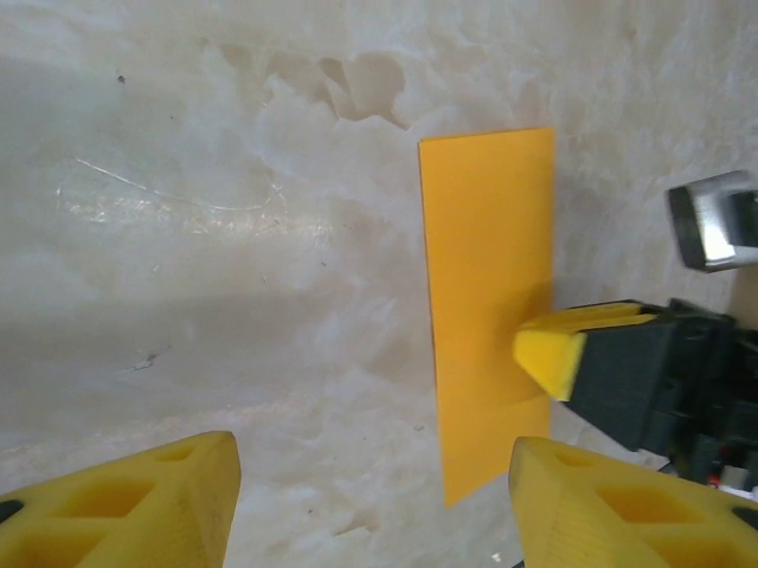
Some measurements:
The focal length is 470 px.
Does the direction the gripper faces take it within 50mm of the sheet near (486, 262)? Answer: No
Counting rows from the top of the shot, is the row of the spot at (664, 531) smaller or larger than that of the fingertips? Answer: Larger
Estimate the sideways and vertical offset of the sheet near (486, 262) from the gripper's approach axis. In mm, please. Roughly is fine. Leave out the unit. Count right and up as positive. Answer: (58, -23)
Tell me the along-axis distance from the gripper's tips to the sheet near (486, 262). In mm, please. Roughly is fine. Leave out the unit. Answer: 156
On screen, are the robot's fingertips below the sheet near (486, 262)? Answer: Yes
